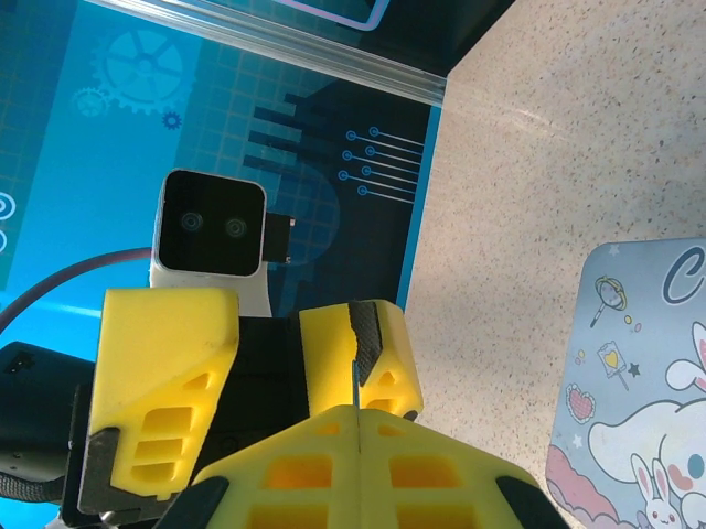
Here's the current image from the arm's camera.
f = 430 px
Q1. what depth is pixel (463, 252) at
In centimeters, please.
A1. Approximately 52.9 cm.

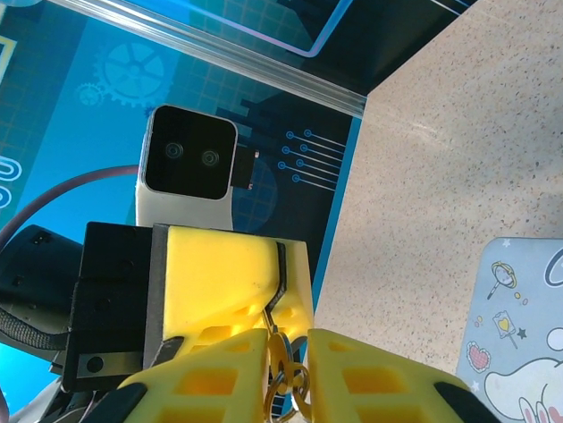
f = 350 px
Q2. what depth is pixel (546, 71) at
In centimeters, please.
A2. Approximately 32.6 cm.

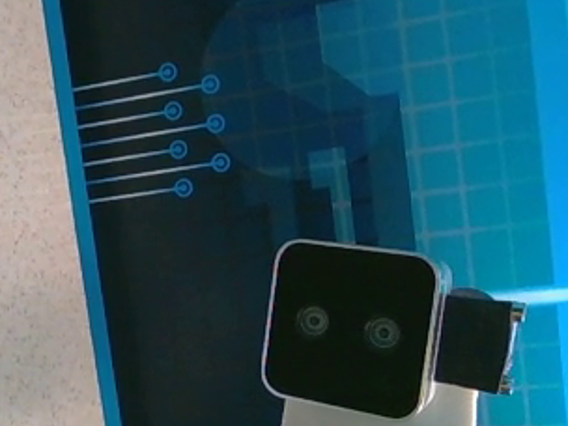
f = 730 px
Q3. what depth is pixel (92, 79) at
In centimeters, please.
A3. Approximately 70.9 cm.

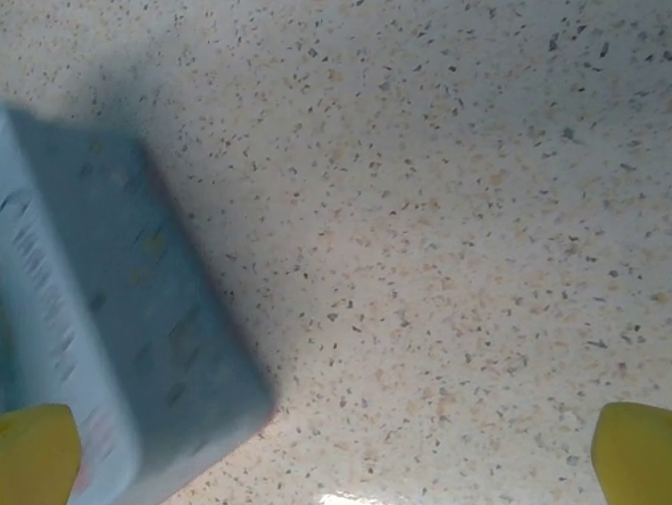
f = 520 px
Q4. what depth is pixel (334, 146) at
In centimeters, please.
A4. Approximately 21.5 cm.

